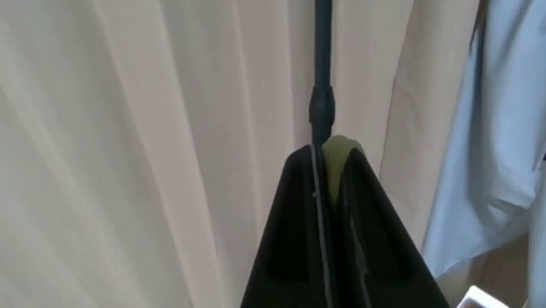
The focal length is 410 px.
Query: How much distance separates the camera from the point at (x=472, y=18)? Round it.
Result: It's about 55 centimetres away.
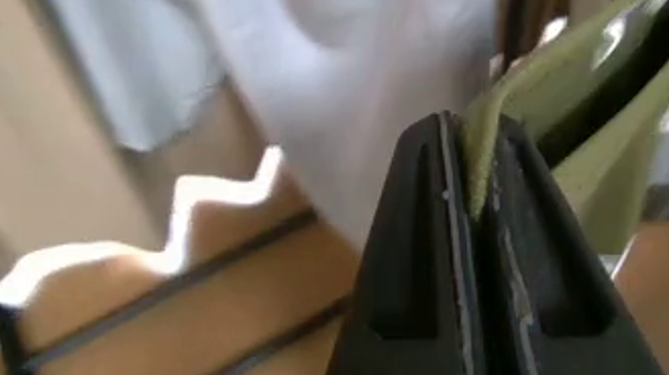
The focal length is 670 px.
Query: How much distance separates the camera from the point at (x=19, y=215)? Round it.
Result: It's about 91 centimetres away.
